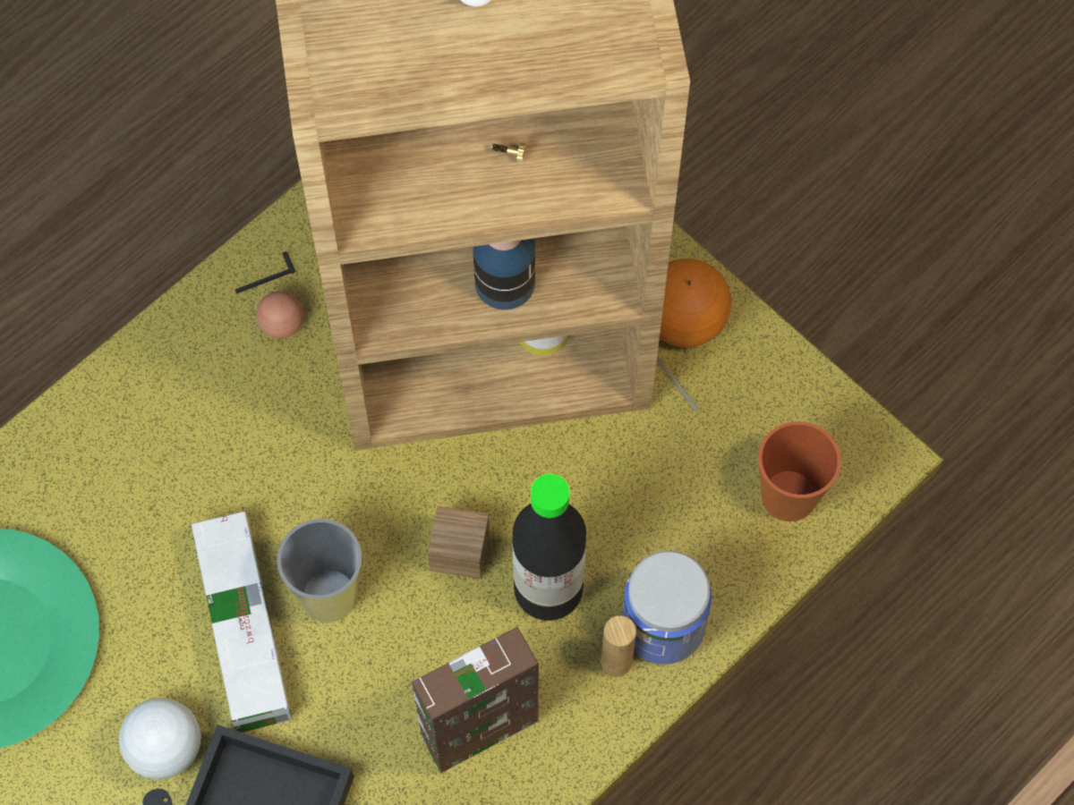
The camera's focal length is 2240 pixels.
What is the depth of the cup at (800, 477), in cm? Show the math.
Physical size ≈ 8.5 cm
Endpoints: (796, 421), (804, 517)
Size in pixels = √((804 − 796)² + (517 − 421)²) = 96 px
Distance from the camera = focal length × physical size / size in pixels = 2240 × 8.5 / 96 = 198.3 cm
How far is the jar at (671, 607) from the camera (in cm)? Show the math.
Physical size ≈ 6.9 cm
Endpoints: (624, 602), (708, 612)
Size in pixels = √((708 − 624)² + (612 − 602)²) = 85 px
Distance from the camera = focal length × physical size / size in pixels = 2240 × 6.9 / 85 = 181.8 cm
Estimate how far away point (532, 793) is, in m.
1.868
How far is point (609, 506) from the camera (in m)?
1.970
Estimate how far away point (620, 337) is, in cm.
201.7
